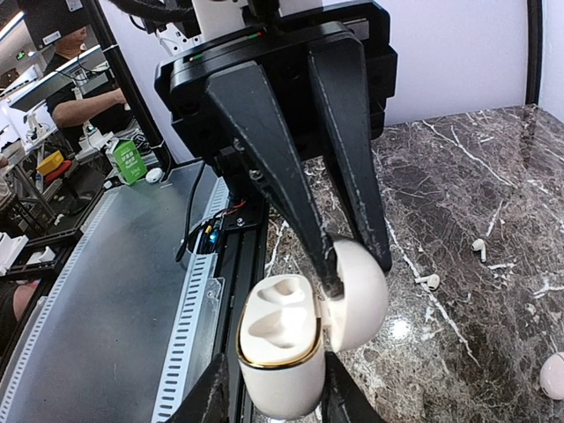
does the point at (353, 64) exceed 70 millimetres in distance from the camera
Yes
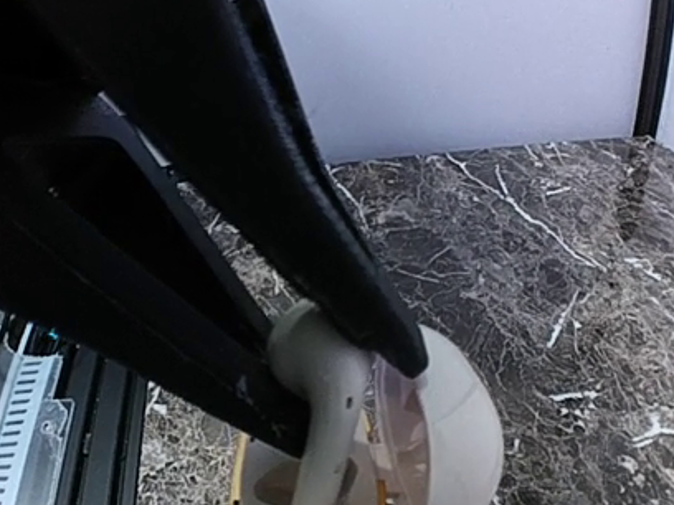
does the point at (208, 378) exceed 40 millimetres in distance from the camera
Yes
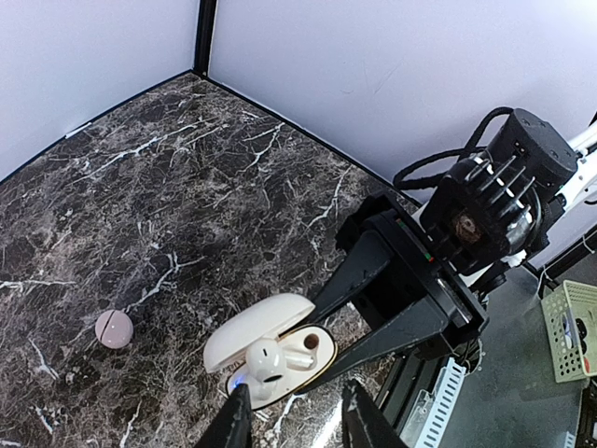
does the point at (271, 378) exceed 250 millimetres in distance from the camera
No
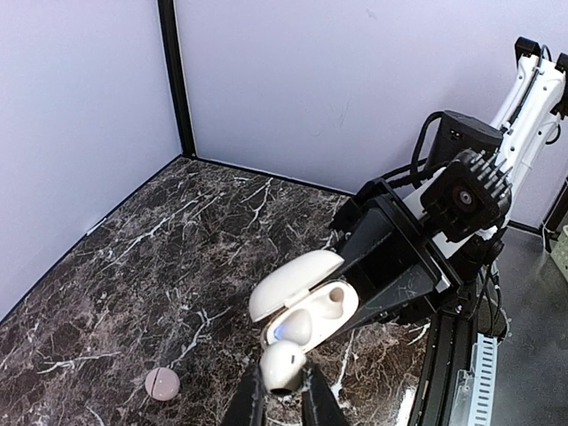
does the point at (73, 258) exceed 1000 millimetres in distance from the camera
No
